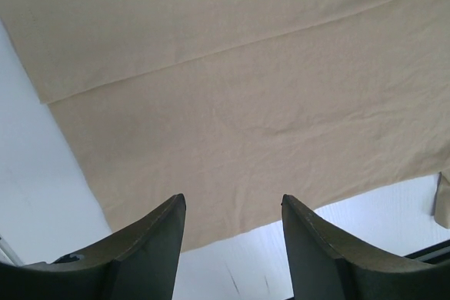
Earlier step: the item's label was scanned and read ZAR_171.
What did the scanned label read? The scanned label read ZAR_171.
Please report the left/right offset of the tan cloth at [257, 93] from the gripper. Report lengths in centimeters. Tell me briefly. Estimate: 2.3 cm right.
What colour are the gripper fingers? Black or dark grey
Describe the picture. A tan cloth with a fold or seam across it lies on a white surface, with two dark gripper fingers at the bottom of the view.
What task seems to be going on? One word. Folding
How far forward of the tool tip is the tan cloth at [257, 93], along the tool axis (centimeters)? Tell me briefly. Something like 16.1 cm.
